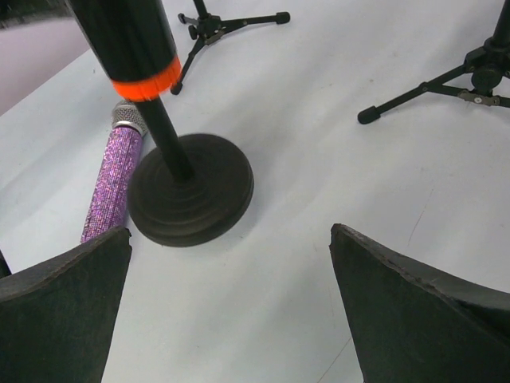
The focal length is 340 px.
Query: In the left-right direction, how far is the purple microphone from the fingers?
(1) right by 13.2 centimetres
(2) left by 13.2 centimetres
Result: (2) left by 13.2 centimetres
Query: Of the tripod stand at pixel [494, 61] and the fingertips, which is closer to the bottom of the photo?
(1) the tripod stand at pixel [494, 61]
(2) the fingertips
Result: (2) the fingertips
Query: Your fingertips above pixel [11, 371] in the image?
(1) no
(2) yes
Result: (2) yes
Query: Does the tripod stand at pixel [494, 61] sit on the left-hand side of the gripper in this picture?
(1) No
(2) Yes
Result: (1) No
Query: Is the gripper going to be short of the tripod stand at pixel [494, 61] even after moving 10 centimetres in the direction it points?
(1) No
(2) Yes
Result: (2) Yes
